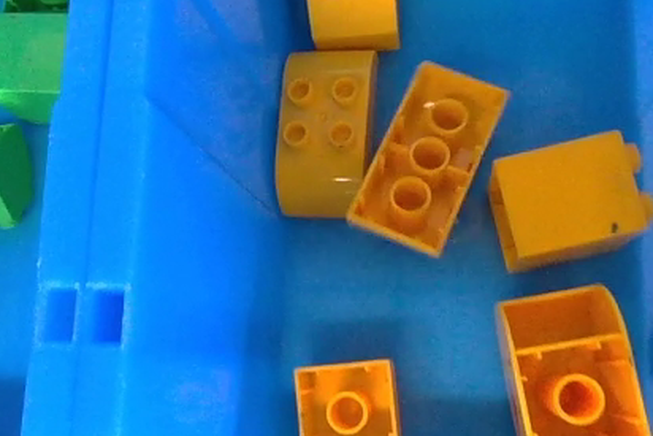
1. How wide should I open the fingers to get around the orange lego at 409,202? Reply in plain English.
Edge to edge, the orange lego at 409,202 spans 3.2 cm.
2. real length of the orange lego at 409,202? Reply in plain English.
At full length, the orange lego at 409,202 measures close to 5.9 cm.
3. i need the depth for the small square orange brick
Reply in plain English.
The depth at the small square orange brick is 20.2 cm.
